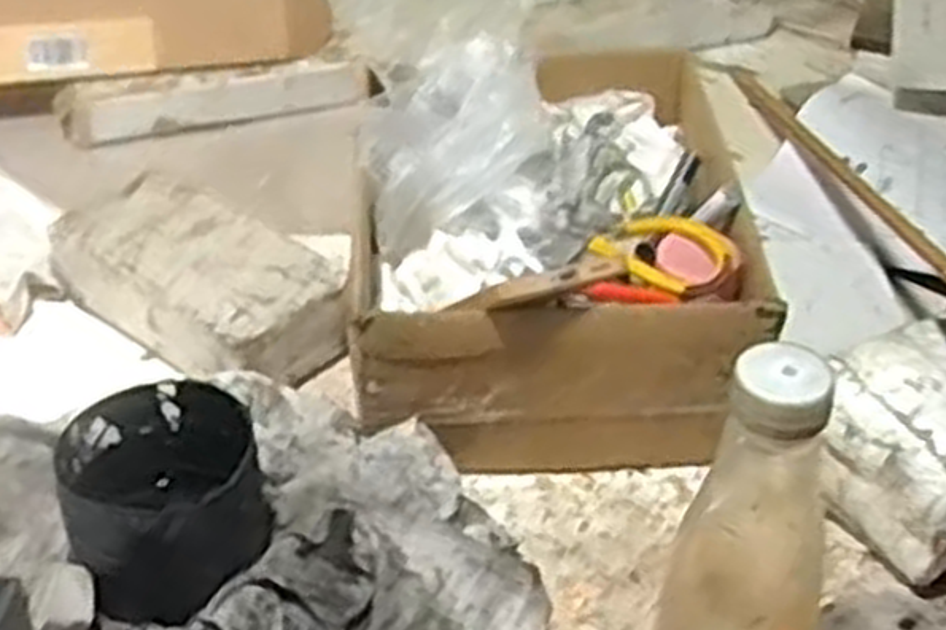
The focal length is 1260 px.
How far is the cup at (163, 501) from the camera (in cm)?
67.2
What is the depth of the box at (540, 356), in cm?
84.7
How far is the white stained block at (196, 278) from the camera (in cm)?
84.7
